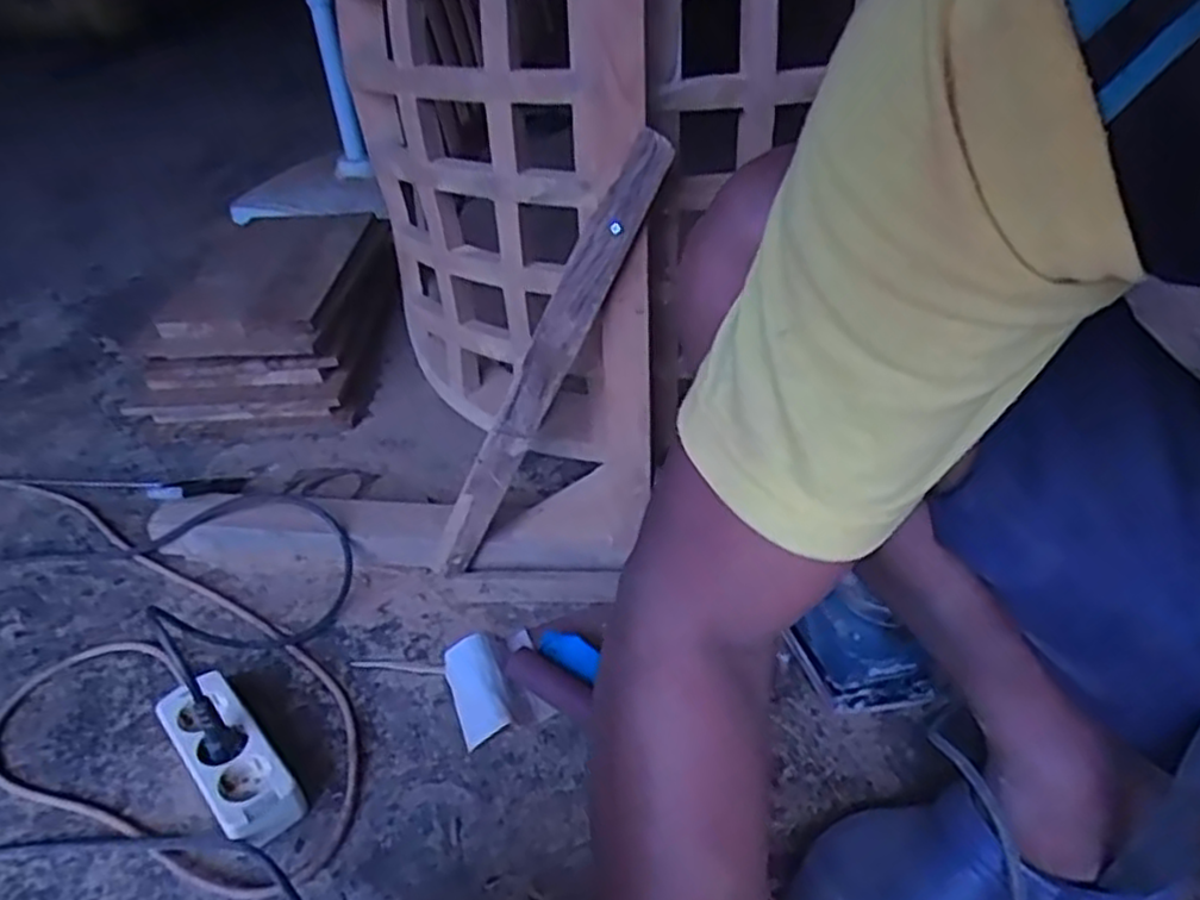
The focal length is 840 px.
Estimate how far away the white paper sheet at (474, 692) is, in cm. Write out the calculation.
Edge pixels: (462, 638), (492, 736)
True size ≈ 8.8 cm
Size in pixels = √((492 − 462)² + (736 − 638)²) = 102 px
Depth = focal length × true size ÷ size in pixels = 840 × 8.8 ÷ 102 = 72.5 cm
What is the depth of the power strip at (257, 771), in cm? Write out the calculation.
Edge pixels: (179, 686), (279, 835)
True size ≈ 14.2 cm
Size in pixels = √((279 − 179)² + (835 − 686)²) = 179 px
Depth = focal length × true size ÷ size in pixels = 840 × 14.2 ÷ 179 = 66.6 cm
